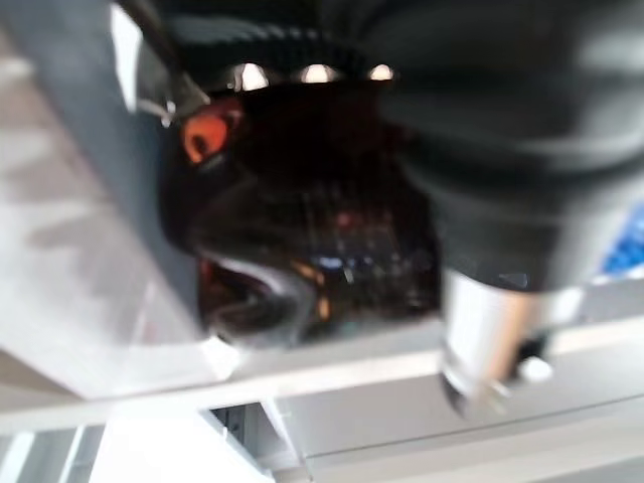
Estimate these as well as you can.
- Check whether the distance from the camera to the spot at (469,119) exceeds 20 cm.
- nope
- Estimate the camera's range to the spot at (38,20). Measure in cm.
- 6.2 cm
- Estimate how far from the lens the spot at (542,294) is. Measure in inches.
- 2.6 in
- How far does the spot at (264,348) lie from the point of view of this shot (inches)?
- 4.8 in
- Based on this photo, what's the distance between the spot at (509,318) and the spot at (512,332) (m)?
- 0.005 m
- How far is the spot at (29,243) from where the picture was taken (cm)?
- 8.4 cm
